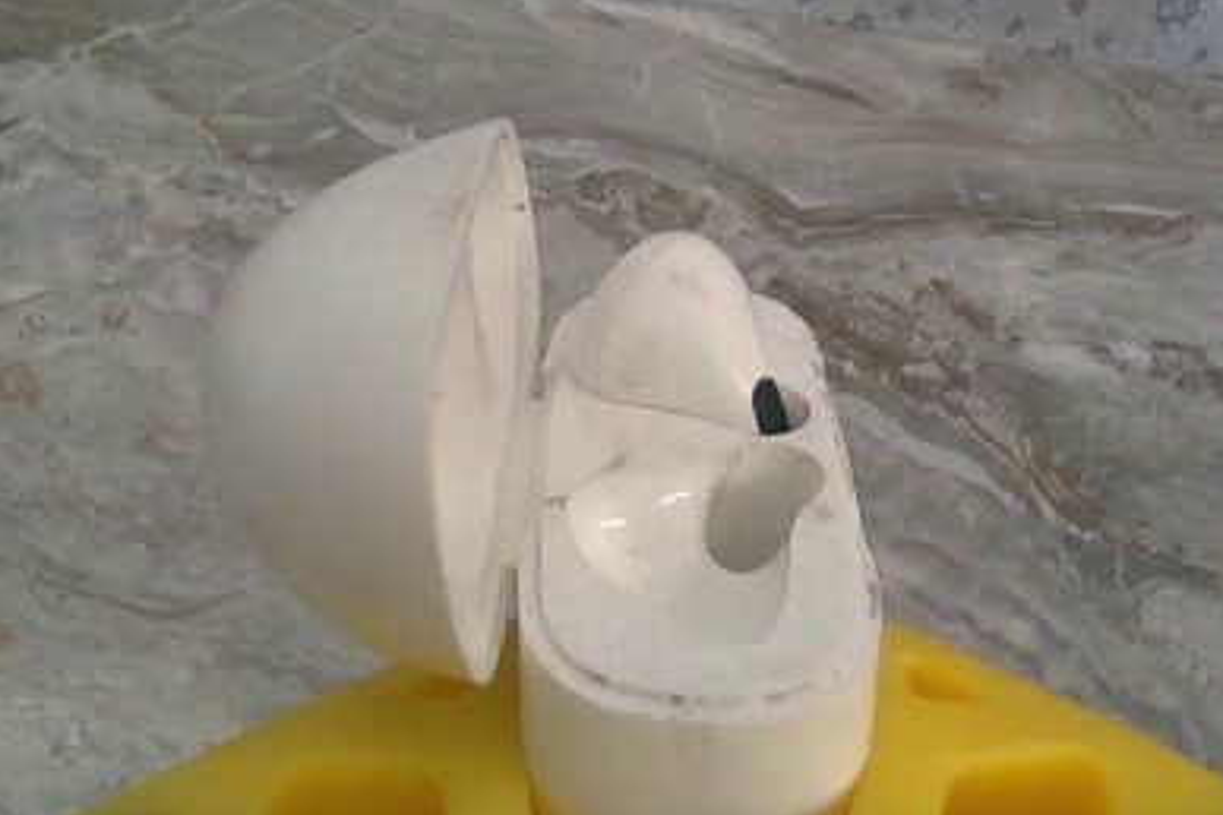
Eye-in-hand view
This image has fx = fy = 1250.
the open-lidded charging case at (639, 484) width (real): 45 mm
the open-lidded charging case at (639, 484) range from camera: 74 mm
